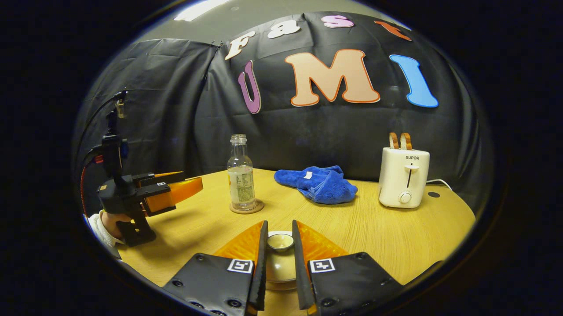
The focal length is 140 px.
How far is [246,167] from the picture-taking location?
0.29 metres

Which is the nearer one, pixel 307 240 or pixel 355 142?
pixel 307 240

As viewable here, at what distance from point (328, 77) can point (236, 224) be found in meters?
0.66

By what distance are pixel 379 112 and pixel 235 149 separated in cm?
53.9

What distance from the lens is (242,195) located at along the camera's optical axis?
303mm

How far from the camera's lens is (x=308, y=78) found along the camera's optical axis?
513mm

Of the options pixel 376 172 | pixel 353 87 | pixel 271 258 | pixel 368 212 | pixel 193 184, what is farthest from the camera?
pixel 376 172

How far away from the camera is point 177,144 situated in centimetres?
69.3

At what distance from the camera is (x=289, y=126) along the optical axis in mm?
634

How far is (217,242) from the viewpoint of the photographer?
194 mm

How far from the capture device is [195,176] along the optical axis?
30.35 inches

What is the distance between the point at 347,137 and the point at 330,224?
41.2cm

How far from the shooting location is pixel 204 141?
2.398 feet

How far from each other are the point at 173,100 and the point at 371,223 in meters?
1.12

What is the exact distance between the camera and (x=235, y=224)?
26.2cm

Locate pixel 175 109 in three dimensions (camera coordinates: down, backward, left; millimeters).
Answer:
(-371, -635, 665)

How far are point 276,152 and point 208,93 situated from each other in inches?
23.14

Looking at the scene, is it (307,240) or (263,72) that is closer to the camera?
(307,240)

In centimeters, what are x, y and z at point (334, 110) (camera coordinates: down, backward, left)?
(-23.9, -51.8, -21.6)

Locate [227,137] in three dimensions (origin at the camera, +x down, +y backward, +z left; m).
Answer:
(-0.152, -0.739, 0.308)

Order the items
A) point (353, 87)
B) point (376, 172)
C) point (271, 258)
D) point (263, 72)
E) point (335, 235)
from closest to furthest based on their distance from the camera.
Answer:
point (271, 258)
point (335, 235)
point (353, 87)
point (376, 172)
point (263, 72)

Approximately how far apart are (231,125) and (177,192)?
647mm
